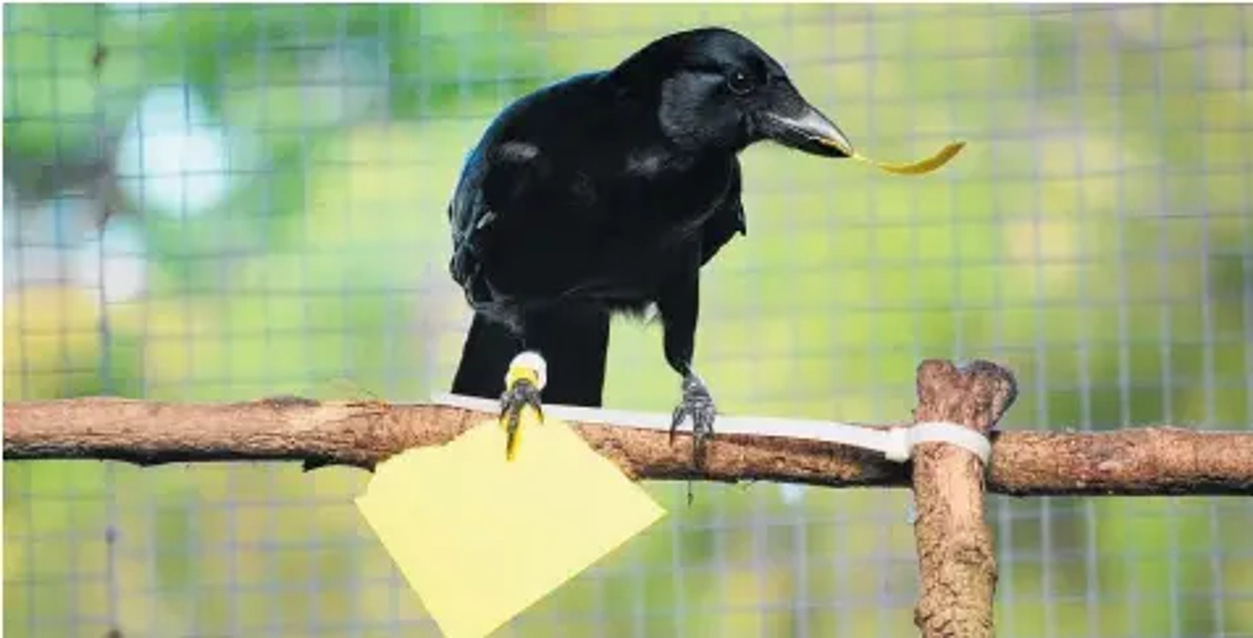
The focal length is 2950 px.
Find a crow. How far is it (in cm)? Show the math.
Position in the image: (613, 216)
Edge pixels: (471, 395), (749, 43)
Size in the image = sqrt((749 - 471)**2 + (395 - 43)**2) = 449 px
Actual size ~ 21.0 cm
Distance from the camera = focal length * actual size / size in the image = 2950 * 21.0 / 449 = 138.0 cm
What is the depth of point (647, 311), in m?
1.47
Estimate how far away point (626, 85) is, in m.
1.37
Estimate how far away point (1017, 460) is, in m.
1.11
